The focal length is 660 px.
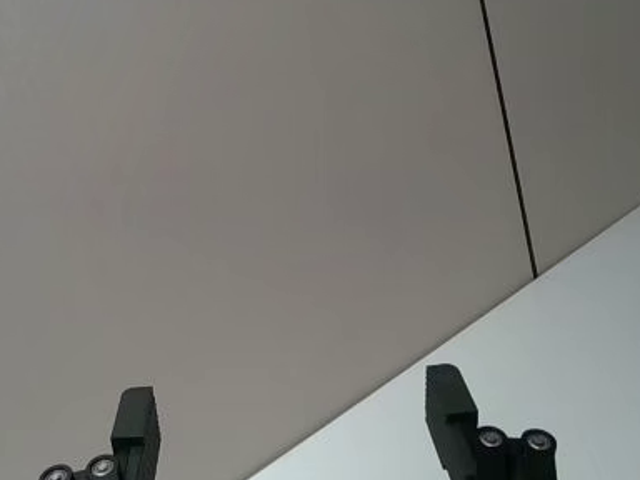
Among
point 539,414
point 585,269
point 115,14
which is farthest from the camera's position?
point 585,269

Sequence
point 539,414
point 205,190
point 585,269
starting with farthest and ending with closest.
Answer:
point 585,269 > point 539,414 > point 205,190

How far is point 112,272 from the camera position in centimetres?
33.8

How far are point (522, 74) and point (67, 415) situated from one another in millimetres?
378

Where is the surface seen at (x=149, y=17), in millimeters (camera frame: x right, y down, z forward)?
(-88, -114, 323)

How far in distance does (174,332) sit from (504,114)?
0.28 m

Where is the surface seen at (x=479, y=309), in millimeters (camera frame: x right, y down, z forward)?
(117, 50, 506)

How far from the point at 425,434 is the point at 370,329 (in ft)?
0.24

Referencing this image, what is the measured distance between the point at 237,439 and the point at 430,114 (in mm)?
241

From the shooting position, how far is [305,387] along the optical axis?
424mm

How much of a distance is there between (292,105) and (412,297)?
0.538ft

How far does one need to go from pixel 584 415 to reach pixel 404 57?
0.781 feet

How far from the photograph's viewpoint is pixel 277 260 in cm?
39.7

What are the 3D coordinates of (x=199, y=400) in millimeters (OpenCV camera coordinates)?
(-70, 92, 381)

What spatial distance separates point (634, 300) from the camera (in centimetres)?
48.3

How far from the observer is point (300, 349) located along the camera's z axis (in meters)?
0.42

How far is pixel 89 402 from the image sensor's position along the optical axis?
0.34 m

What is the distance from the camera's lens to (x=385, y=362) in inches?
18.09

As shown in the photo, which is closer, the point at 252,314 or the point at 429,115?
the point at 252,314

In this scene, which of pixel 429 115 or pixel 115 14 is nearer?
pixel 115 14

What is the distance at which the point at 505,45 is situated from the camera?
467 mm

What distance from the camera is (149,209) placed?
0.34 meters

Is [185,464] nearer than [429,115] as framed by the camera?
Yes
